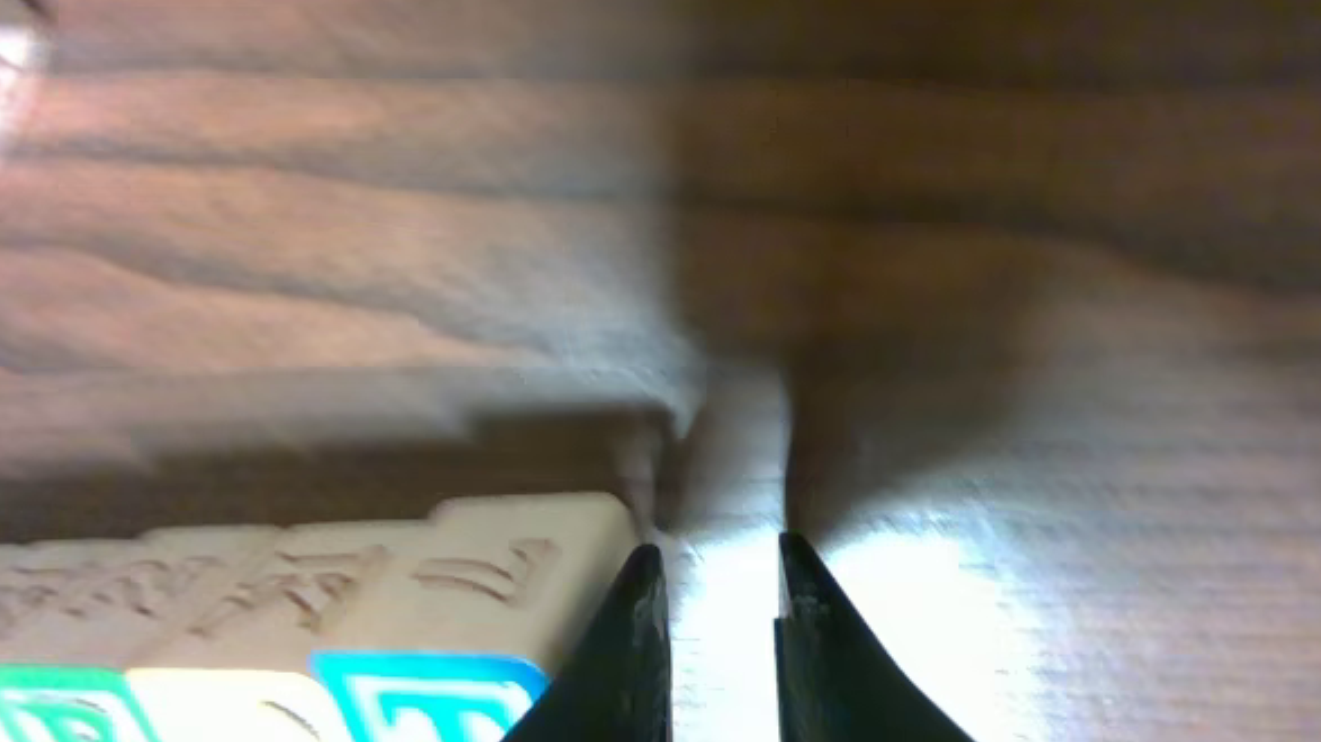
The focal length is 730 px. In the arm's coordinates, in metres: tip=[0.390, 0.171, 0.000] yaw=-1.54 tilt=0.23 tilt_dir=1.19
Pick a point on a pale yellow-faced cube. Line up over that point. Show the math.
Pale yellow-faced cube: at (183, 565)
Going straight down, the gripper lands at: (712, 560)
Error right in the image ≈ -0.081 m
Error up in the image ≈ -0.007 m
Image right, in the arm's axes = (cos(yaw), sin(yaw)) = (cos(-1.54), sin(-1.54)) = (0.031, -1.000)
Image up, in the arm's axes = (-sin(yaw), cos(yaw)) = (1.000, 0.031)
Move = error right · image right + error up · image up = -0.081 · (0.031, -1.000) + (-0.007) · (1.000, 0.031) = (-0.010, 0.081) m
Goal = tip + move = (0.390, 0.171) + (-0.010, 0.081) = (0.380, 0.252) m
Length of the move = √((-0.010)² + 0.081²) = 0.082 m
Lined up to begin with (within 0.02 m)? 0.082 ≥ 0.02, so no
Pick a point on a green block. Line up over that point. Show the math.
Green block: at (64, 707)
Going straight down, the gripper lands at: (712, 560)
Error right in the image ≈ -0.082 m
Error up in the image ≈ -0.014 m
Image right, in the arm's axes = (cos(yaw), sin(yaw)) = (cos(-1.54), sin(-1.54)) = (0.031, -1.000)
Image up, in the arm's axes = (-sin(yaw), cos(yaw)) = (1.000, 0.031)
Move = error right · image right + error up · image up = -0.082 · (0.031, -1.000) + (-0.014) · (1.000, 0.031) = (-0.017, 0.082) m
Goal = tip + move = (0.390, 0.171) + (-0.017, 0.082) = (0.373, 0.253) m
Length of the move = √((-0.017)² + 0.082²) = 0.084 m
Lined up to begin with (within 0.02 m)? 0.084 ≥ 0.02, so no
